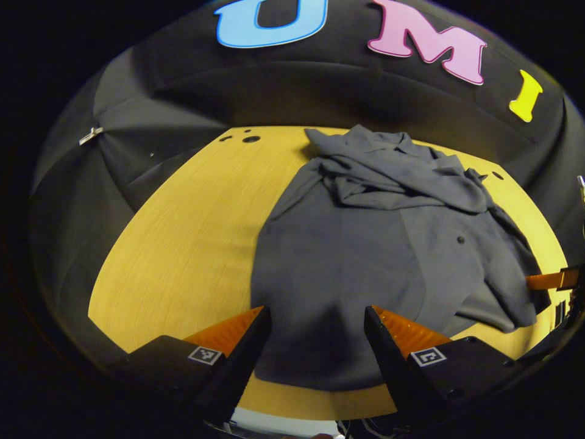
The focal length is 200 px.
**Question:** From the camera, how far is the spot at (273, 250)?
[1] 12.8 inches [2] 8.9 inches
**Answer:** 2

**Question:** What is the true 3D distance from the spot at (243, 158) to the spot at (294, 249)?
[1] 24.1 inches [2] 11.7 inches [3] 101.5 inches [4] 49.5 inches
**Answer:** 2

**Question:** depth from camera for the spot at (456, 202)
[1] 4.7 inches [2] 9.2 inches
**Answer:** 2

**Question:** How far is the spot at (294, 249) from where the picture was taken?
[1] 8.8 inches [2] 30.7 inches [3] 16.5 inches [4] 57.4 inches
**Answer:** 1

